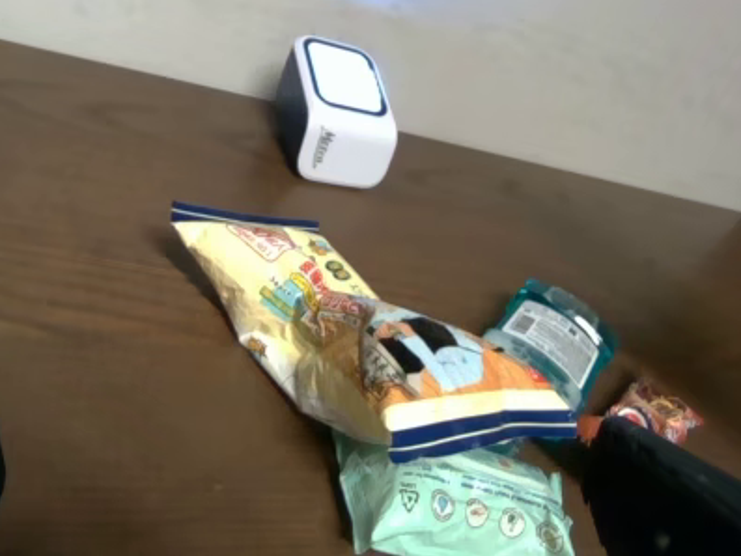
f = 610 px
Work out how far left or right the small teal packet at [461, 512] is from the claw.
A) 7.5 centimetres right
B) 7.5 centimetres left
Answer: A
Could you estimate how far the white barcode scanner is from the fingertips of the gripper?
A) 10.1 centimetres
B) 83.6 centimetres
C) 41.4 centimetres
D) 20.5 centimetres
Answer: C
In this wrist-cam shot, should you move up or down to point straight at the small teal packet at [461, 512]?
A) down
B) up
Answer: A
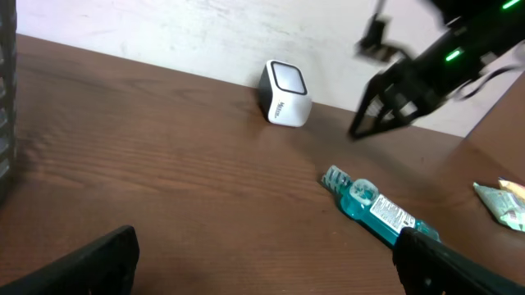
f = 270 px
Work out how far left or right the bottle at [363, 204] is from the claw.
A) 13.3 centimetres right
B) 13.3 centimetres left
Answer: A
